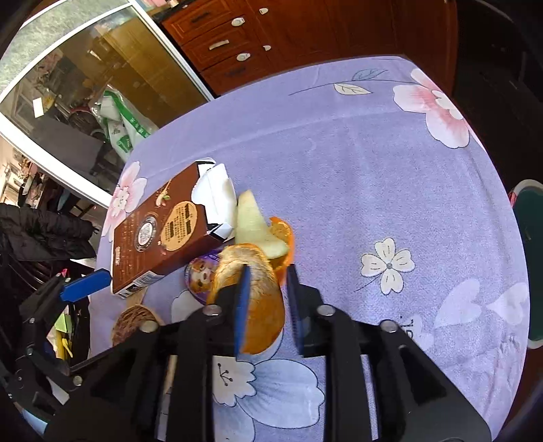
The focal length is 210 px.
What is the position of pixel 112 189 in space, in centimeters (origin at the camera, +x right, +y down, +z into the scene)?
(-124.1, -23.3, 131.2)

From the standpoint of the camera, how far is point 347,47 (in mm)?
821

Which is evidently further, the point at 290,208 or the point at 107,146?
the point at 107,146

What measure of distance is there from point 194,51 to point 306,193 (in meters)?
1.247

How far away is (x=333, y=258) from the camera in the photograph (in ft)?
0.486

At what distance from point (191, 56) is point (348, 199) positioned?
129.0 centimetres

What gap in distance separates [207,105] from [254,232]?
0.952 ft

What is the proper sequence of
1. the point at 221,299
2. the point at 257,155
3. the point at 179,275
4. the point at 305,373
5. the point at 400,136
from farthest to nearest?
the point at 257,155 → the point at 179,275 → the point at 400,136 → the point at 305,373 → the point at 221,299

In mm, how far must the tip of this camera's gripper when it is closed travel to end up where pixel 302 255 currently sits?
40

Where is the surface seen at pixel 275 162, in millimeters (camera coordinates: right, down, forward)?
(7, -58, 206)

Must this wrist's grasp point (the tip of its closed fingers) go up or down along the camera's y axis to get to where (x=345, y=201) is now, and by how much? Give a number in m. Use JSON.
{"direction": "up", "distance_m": 0.051}

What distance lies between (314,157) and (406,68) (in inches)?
9.01

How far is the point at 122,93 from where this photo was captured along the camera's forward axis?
669 mm

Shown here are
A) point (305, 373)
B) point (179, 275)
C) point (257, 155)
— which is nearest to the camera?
point (305, 373)

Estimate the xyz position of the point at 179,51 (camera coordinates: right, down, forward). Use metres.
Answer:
(-0.515, -0.973, 0.834)

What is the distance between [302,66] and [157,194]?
47.32 inches

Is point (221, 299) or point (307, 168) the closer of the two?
point (221, 299)

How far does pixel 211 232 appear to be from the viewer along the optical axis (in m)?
0.169

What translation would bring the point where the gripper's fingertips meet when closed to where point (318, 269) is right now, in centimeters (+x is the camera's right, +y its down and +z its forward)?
(3.6, 0.1, 2.0)

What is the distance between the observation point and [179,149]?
0.967 ft

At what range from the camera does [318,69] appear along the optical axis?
0.829ft

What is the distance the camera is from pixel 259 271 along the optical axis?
0.377ft

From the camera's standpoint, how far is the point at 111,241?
285mm

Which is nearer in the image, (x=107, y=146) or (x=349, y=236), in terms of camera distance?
(x=349, y=236)

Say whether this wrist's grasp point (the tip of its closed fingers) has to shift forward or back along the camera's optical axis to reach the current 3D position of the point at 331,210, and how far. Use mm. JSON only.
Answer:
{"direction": "forward", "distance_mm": 35}

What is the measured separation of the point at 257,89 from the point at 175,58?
1043 millimetres

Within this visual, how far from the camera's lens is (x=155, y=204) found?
0.222m
